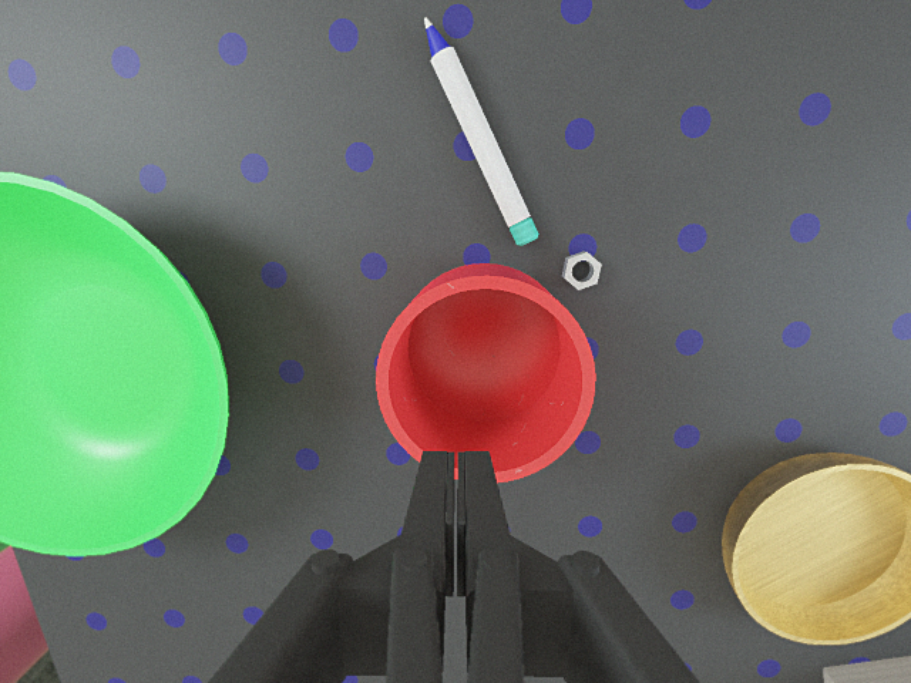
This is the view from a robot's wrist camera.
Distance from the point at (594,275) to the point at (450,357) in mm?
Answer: Approximately 66 mm.
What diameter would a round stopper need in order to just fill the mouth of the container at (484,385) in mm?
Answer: Approximately 63 mm.
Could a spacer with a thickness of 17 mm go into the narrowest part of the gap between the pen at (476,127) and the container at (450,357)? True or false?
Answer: False.
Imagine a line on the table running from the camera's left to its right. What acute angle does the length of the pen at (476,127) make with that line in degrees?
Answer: Approximately 63°.
